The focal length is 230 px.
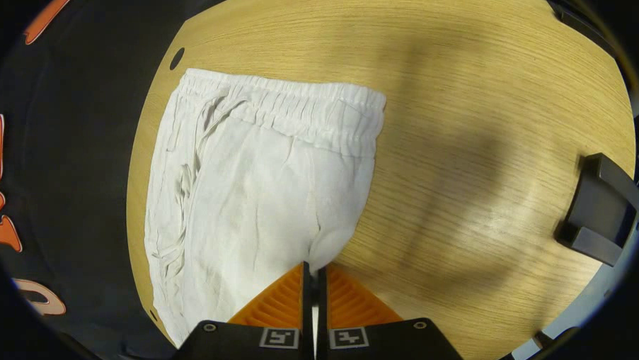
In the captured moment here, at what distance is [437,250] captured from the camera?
0.112 meters

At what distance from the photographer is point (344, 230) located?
0.138m

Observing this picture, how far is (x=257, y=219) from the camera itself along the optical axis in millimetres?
163

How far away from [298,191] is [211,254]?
123 mm

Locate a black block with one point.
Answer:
(599,207)

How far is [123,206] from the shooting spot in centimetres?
43.6

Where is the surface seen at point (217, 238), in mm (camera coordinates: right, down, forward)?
(-92, 61, 185)

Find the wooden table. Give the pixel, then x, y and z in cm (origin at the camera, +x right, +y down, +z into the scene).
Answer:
(458,87), at (8.5, -6.2, 10.7)

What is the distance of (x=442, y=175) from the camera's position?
0.371 ft

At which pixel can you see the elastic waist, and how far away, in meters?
(288,108), 0.160 meters

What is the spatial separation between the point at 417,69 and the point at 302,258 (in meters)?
0.161

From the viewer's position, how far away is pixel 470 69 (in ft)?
0.334

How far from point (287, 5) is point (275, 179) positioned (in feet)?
0.744

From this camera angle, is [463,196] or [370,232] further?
[370,232]

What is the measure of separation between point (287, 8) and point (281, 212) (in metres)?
0.243

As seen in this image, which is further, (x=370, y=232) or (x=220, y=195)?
(x=220, y=195)

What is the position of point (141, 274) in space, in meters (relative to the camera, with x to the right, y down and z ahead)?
(-0.460, 0.291, 0.407)

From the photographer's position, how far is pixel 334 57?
150 millimetres

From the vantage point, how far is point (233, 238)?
0.175m

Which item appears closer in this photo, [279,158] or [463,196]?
[463,196]
